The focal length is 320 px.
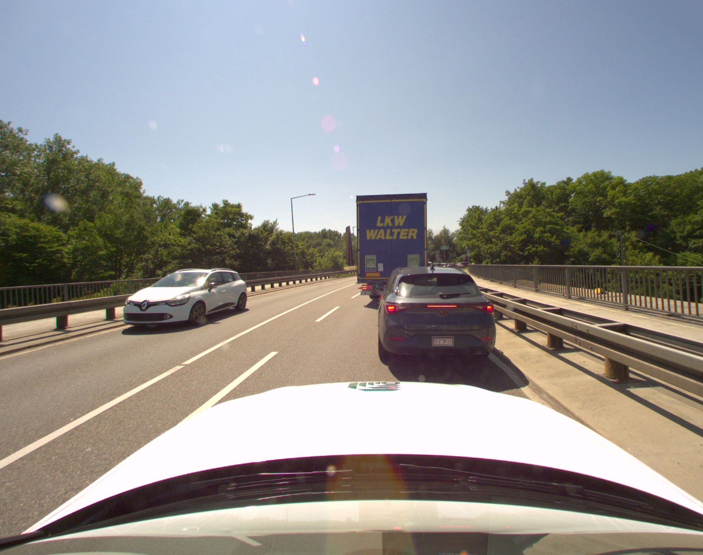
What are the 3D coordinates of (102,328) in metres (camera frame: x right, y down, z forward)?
(-6.11, 1.23, 8.34)

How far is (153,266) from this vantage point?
36.8 meters

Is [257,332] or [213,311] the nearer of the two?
[257,332]

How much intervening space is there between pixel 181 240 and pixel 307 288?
14317 mm

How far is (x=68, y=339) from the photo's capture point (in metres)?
7.32

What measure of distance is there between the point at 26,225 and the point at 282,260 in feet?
91.7

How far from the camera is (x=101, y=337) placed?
7.53 m

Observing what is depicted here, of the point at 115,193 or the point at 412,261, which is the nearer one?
the point at 412,261

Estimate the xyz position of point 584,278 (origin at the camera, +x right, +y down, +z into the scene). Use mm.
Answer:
(6354, 31, 8320)

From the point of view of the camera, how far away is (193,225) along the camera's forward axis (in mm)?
35256

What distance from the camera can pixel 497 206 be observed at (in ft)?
176

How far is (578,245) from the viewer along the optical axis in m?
42.6

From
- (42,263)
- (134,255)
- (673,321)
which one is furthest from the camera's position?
(134,255)

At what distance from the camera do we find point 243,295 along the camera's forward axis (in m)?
11.2

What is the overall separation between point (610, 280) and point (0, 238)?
169ft

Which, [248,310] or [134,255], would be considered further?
[134,255]

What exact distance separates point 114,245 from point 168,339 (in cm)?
4114

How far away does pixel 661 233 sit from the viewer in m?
52.9

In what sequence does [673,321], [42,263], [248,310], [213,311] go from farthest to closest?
[42,263], [248,310], [213,311], [673,321]

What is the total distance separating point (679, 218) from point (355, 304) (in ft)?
211

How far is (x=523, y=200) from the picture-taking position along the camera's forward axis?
58.8 m

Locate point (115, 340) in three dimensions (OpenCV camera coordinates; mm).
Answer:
(-5001, 1301, 7169)

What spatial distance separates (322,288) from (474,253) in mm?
32053
